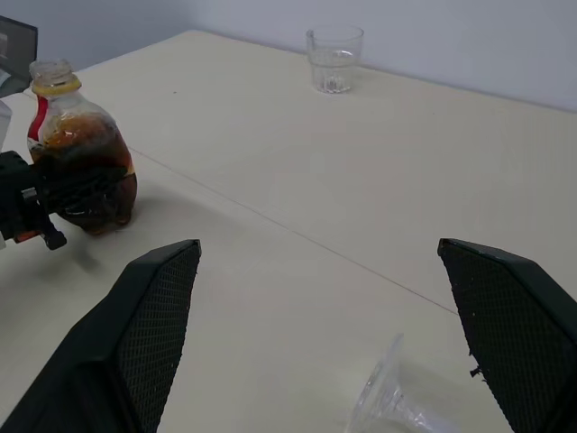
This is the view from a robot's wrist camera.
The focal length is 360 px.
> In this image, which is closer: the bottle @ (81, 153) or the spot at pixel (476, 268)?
the spot at pixel (476, 268)
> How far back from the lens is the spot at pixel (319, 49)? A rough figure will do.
51 centimeters
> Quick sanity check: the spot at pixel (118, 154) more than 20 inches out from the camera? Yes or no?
no
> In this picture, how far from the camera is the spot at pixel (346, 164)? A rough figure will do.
41 centimeters
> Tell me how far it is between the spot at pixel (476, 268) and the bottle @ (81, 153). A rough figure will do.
31 centimeters
